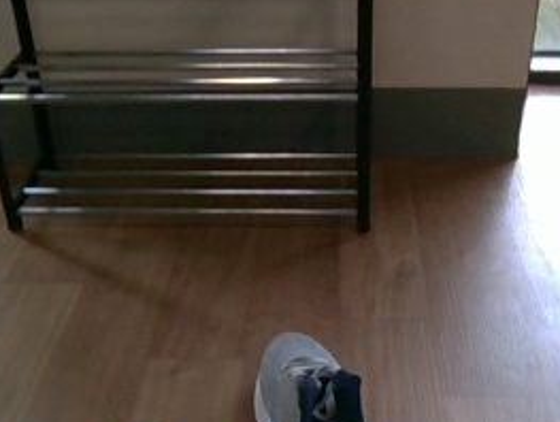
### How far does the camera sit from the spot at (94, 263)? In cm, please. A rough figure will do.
114

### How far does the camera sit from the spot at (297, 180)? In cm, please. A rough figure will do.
135

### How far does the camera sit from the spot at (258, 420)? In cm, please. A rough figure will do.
81

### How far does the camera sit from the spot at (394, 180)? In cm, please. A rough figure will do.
137

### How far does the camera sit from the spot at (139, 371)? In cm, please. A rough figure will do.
93

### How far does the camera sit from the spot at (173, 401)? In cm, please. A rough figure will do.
88

